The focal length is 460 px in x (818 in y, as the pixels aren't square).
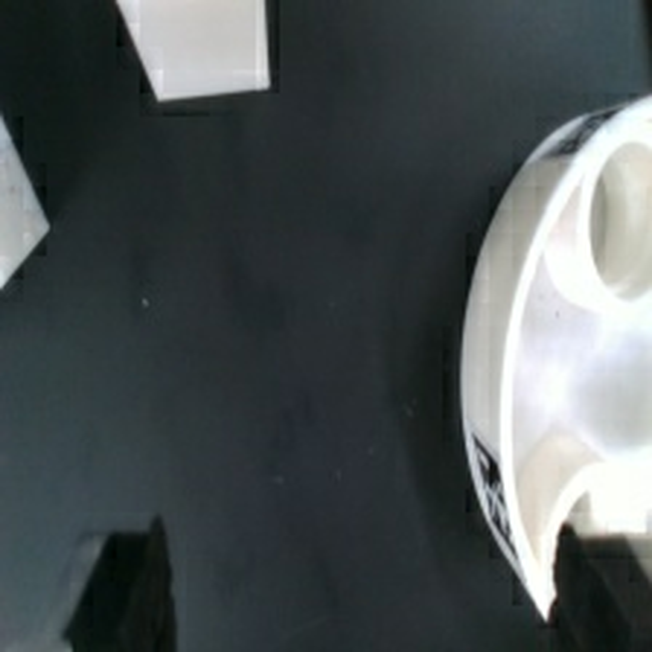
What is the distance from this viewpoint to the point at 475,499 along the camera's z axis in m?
0.166

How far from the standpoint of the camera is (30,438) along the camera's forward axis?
0.492ft

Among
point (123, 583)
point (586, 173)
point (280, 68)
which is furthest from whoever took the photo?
point (280, 68)

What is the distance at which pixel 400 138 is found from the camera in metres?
0.154

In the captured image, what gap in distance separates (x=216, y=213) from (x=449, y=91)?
0.266 ft

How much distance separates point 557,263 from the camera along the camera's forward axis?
0.143 m

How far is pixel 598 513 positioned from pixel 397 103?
0.102 metres

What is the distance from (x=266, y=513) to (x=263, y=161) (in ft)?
0.221

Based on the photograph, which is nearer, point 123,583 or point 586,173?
point 123,583

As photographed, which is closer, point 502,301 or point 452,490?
point 502,301

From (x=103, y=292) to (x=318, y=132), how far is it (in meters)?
0.076

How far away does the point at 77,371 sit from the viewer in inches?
5.90

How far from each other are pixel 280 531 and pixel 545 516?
0.278 ft

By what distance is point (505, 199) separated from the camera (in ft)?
0.514

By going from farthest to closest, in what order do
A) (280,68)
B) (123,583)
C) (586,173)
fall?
1. (280,68)
2. (586,173)
3. (123,583)

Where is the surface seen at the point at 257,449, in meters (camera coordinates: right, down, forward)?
(-0.025, 0.025, 0.157)

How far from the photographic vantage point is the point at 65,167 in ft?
0.477

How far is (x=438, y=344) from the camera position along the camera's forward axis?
0.160 metres

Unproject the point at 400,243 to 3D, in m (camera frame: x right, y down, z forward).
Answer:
(0.024, -0.015, 0.157)

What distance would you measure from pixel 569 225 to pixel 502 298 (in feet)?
0.071

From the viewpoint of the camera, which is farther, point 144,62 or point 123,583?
point 144,62

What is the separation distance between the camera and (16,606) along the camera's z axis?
15.3 cm

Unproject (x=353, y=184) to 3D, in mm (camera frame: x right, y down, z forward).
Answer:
(8, -26, 154)
